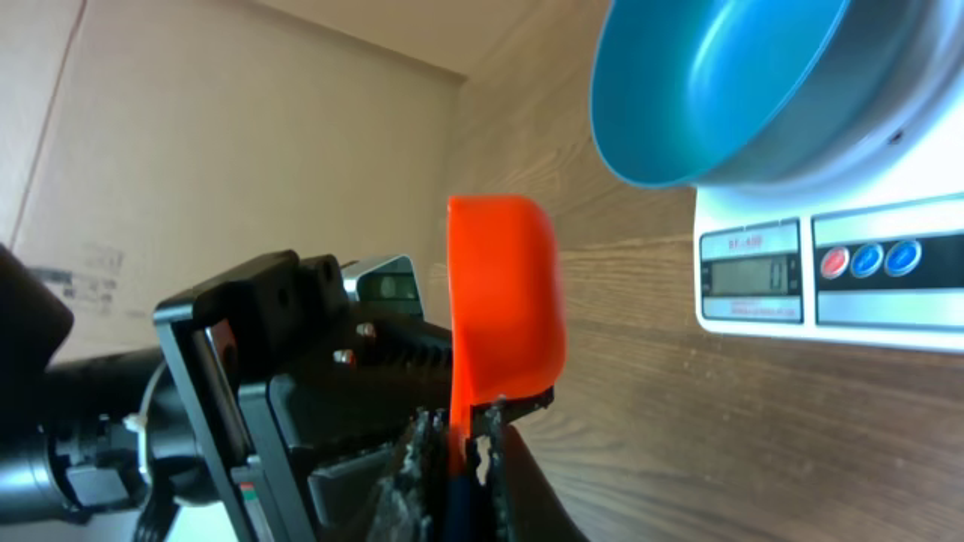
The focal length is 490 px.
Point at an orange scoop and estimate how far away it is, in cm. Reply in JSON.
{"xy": [503, 264], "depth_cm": 11.2}
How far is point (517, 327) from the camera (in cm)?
11.0
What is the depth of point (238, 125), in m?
0.867
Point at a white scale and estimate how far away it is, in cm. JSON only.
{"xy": [829, 247], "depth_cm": 24.1}
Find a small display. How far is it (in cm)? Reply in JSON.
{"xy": [744, 277], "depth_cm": 28.5}
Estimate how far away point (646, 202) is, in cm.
40.5
